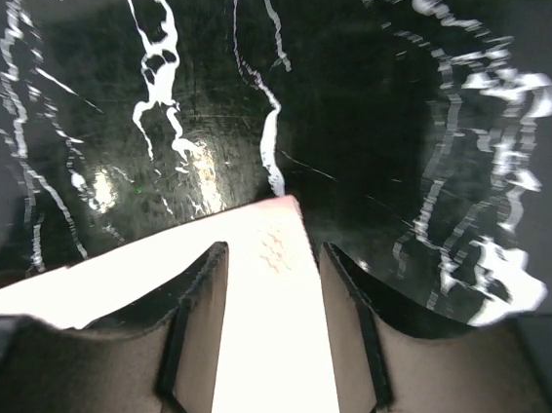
The depth at pixel x=421, y=218 is 15.6 centimeters.
In the comparison between pixel x=538, y=340 and pixel x=289, y=238, the closer to the camera is pixel x=538, y=340.
The range from the camera to pixel x=507, y=197 is 14.8 centimeters.
Pixel x=469, y=161 appears at a camera distance of 14.5 centimeters.
A straight line from pixel x=332, y=255 to pixel x=507, y=197 would be 7.8 centimeters long.
Measured from the camera, the closer of pixel x=332, y=255 and pixel x=359, y=189 is pixel x=332, y=255.
The estimated distance from pixel x=421, y=218 to pixel x=359, y=189 is 2.8 centimeters.
